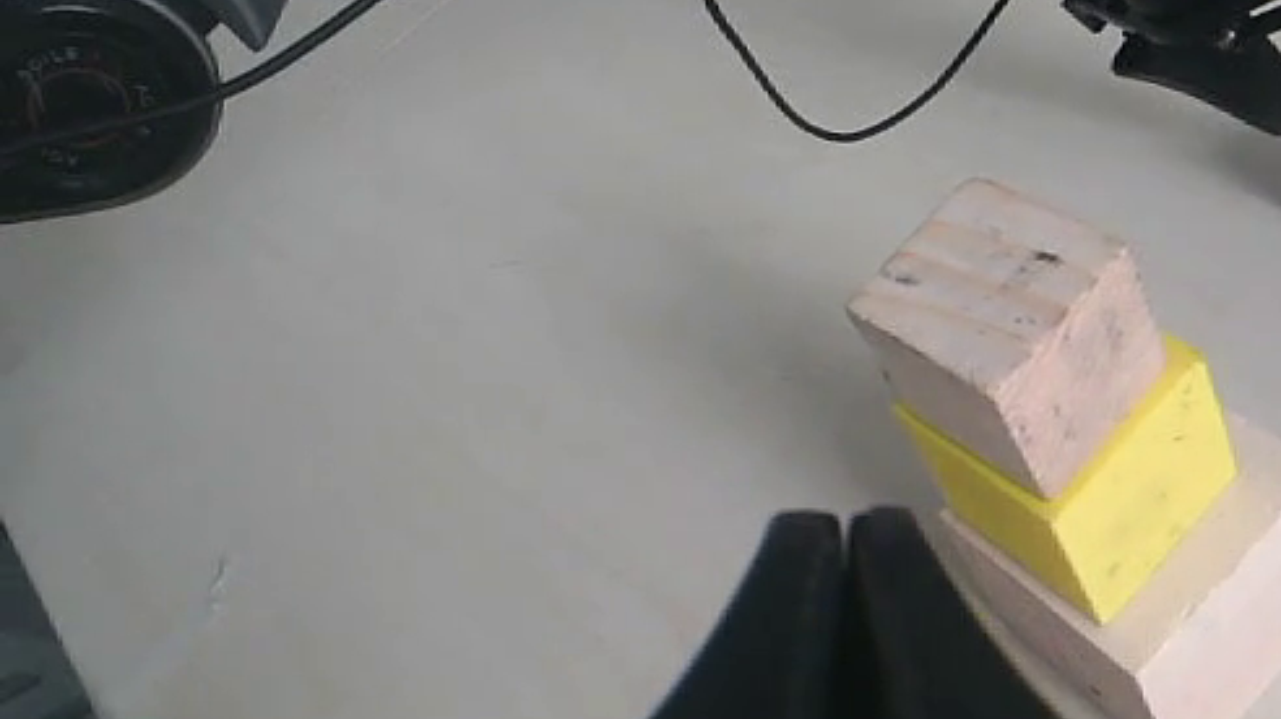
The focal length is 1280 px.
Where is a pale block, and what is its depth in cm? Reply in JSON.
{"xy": [1253, 584], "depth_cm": 36.4}
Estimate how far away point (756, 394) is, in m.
0.563
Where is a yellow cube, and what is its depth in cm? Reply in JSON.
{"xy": [1097, 540], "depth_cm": 33.2}
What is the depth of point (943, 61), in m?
0.665
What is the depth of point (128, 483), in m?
0.681
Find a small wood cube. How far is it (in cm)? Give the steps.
Pixel: (1008, 326)
Edge pixels: (911, 238), (1122, 416)
Size in pixels = √((1122 - 911)² + (416 - 238)²) = 276 px
Physical size ≈ 6.8 cm
Distance from the camera = focal length · physical size / size in pixels = 1280 · 6.8 / 276 = 31.5 cm
